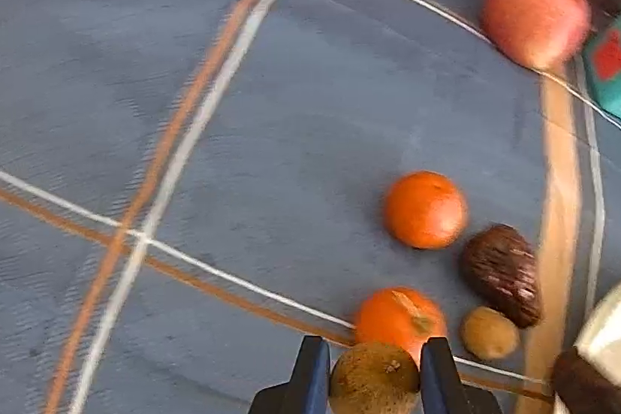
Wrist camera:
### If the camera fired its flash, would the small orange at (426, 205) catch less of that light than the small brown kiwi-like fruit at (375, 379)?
yes

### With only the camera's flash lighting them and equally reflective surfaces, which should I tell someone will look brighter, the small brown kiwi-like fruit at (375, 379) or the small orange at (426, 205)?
the small brown kiwi-like fruit

